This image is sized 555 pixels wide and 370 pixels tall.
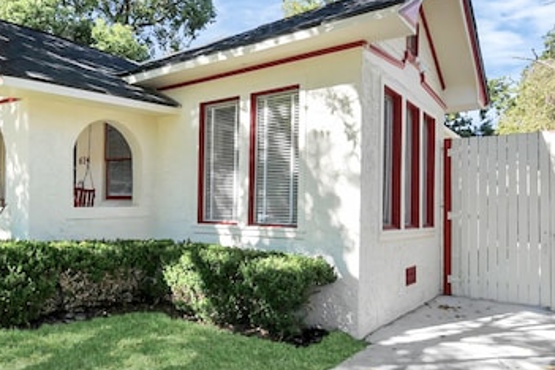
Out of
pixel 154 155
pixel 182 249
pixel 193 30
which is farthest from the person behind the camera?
pixel 193 30

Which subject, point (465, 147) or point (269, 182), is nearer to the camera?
point (269, 182)

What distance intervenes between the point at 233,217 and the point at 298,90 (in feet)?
6.73

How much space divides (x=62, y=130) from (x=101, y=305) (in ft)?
8.89

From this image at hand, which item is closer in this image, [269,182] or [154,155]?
[269,182]

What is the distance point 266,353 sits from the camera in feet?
17.0

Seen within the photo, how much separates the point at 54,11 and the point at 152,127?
14.0 metres

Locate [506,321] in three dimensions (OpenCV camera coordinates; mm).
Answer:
(2990, 1829, 7111)

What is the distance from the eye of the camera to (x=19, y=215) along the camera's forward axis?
7.00 meters

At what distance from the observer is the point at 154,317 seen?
20.9 ft

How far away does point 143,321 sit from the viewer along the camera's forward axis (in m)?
6.12

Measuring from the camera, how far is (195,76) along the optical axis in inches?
311

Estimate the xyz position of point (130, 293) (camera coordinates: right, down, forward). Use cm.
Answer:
(-210, 154, 689)

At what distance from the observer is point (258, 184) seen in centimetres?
722

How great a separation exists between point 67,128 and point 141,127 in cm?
131

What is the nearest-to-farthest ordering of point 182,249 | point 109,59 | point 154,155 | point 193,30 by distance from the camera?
point 182,249, point 154,155, point 109,59, point 193,30

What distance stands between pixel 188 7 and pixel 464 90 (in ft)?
59.7

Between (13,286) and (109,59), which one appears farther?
(109,59)

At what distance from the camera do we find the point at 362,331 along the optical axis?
6.14 m

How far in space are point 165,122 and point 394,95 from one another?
366 cm

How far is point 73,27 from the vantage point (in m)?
20.2

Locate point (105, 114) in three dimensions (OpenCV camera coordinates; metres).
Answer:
(-2.74, -1.12, 7.72)

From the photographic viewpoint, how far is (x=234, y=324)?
610cm
